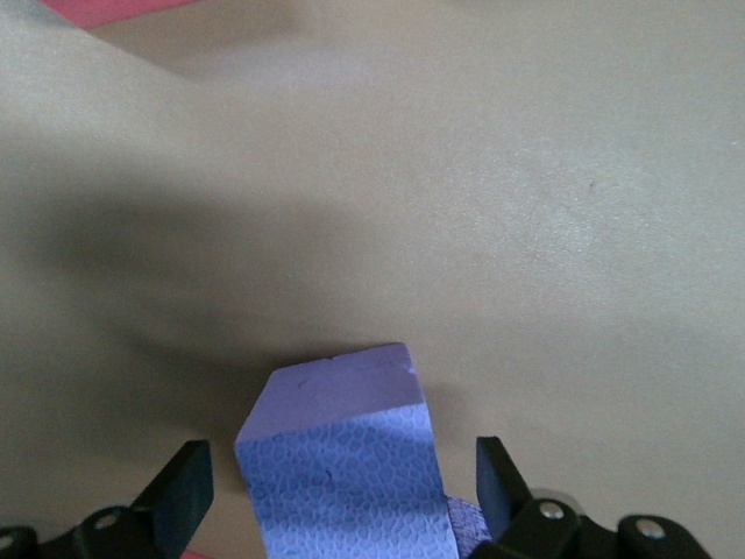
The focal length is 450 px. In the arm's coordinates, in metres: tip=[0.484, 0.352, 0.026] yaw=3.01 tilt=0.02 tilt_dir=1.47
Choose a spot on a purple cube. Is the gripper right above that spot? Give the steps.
Purple cube: at (338, 460)
Spot straight below the gripper: (345, 445)
Gap right in the image: about 0.000 m
Gap up in the image: about 0.011 m, after correcting for the viewing angle (in raw pixels, the point is below the landing spot)
Image right, in the arm's axes = (cos(yaw), sin(yaw)) = (cos(3.01), sin(3.01)) = (-0.991, 0.131)
Image up, in the arm's axes = (-sin(yaw), cos(yaw)) = (-0.131, -0.991)
Move = gap right * image right + gap up * image up = 0.000 * (-0.991, 0.131) + 0.011 * (-0.131, -0.991) = (-0.001, -0.011) m
Target = tip + move = (0.484, 0.352) + (-0.001, -0.011) = (0.483, 0.341) m
Distance to move = sqrt((-0.001)^2 + (-0.011)^2) = 0.011 m
Lined up (within 0.02 m)? 0.011 < 0.02, so yes
